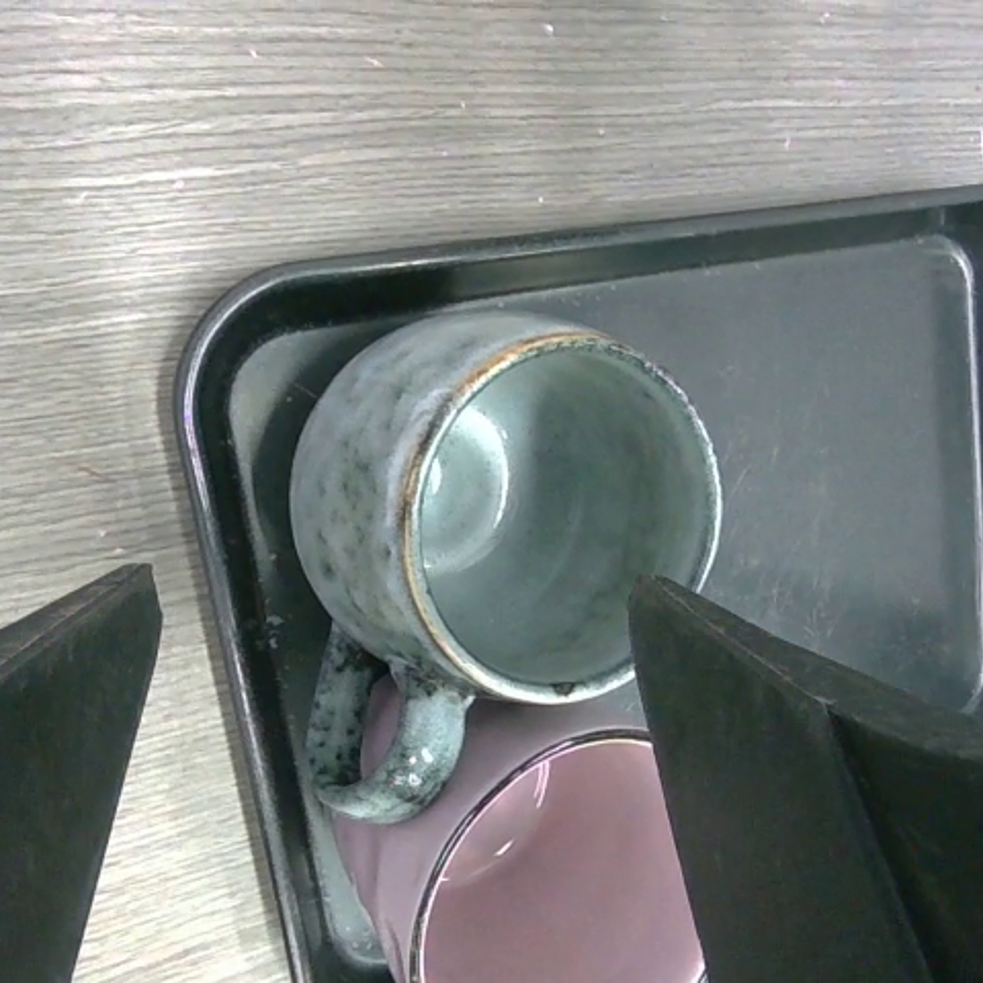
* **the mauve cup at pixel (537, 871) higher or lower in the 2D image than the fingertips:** lower
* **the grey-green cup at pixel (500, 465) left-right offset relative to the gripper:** 3 cm right
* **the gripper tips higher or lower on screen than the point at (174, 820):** higher
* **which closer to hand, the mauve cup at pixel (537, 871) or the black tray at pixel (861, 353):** the mauve cup
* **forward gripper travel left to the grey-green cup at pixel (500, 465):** 8 cm
